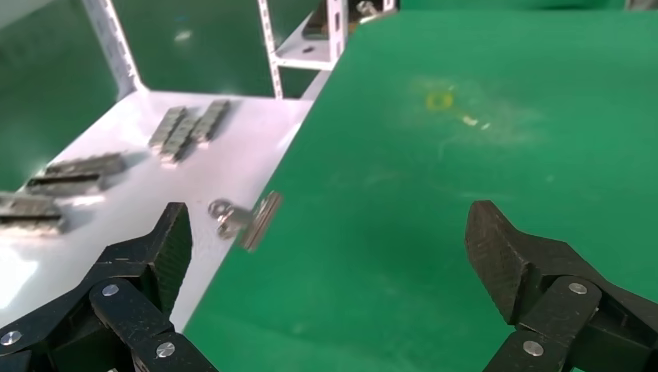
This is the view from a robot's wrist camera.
depth reading for the surface at (395, 329)	14.3 in
lens-to-surface at (514, 52) distance	26.6 in
camera range to the surface at (364, 43)	28.9 in
depth reading for the surface at (583, 157)	19.5 in
the surface at (569, 21) compared to the surface at (427, 266), nearer	The surface at (427, 266)
